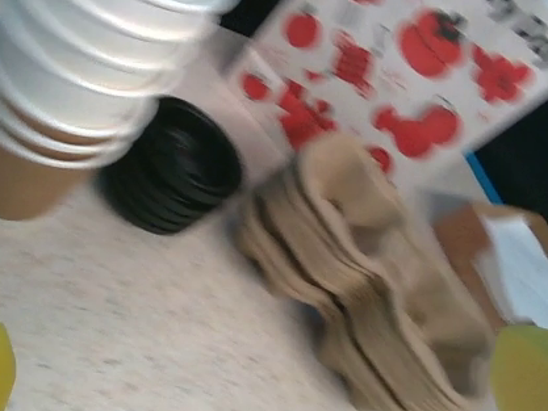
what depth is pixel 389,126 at Roughly 47.0 cm.
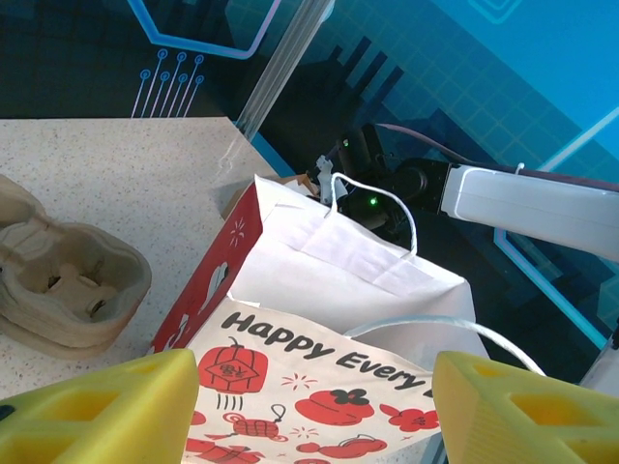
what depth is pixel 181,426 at Roughly 8.5 cm.
